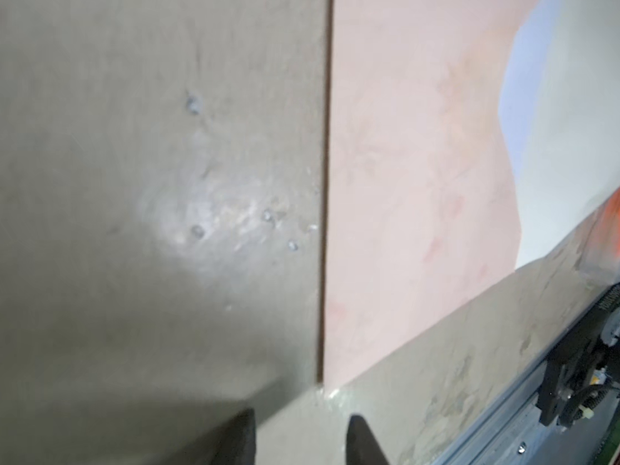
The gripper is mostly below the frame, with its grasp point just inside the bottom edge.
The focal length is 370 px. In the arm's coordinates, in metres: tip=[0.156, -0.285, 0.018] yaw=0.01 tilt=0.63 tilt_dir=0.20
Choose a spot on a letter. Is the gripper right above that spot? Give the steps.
Letter: pixel (522, 92)
Spot straight below the gripper: (274, 414)
Gap right in the picture ≈ 0.091 m
Gap up in the picture ≈ 0.076 m
Picture right, in the arm's axes = (cos(yaw), sin(yaw)) = (cos(0.01), sin(0.01)) = (1.000, 0.010)
Picture up, in the arm's axes = (-sin(yaw), cos(yaw)) = (-0.010, 1.000)
Move = gap right * picture right + gap up * picture up = 0.091 * (1.000, 0.010) + 0.076 * (-0.010, 1.000) = (0.090, 0.077) m
New position = tip + move = (0.156, -0.285) + (0.090, 0.077) = (0.246, -0.208) m
Distance to move = sqrt(0.090^2 + 0.077^2) = 0.118 m
Lined up (within 0.02 m)? 0.118 >= 0.02, so no
